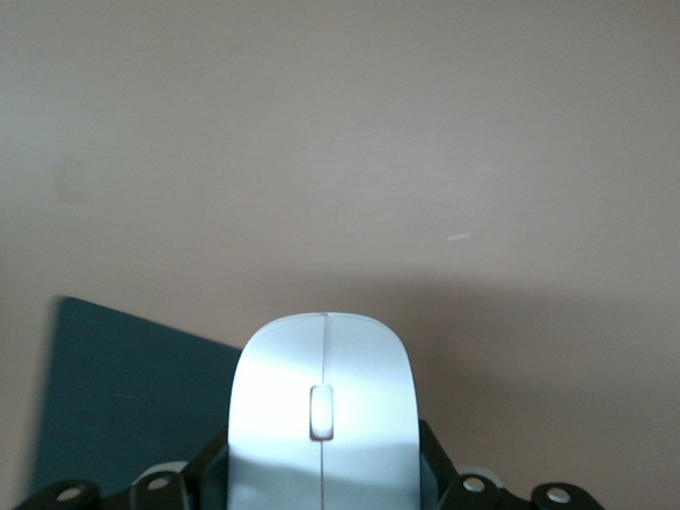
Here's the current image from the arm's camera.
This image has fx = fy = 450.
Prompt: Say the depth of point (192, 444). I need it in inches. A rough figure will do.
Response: about 12 in

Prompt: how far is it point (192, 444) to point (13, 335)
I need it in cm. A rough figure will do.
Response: about 16 cm

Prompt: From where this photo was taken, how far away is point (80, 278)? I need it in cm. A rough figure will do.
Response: about 32 cm

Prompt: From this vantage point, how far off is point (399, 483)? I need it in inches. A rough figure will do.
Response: about 5 in

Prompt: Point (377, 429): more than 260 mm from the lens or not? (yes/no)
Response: no

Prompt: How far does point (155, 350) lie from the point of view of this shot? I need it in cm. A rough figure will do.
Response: about 31 cm

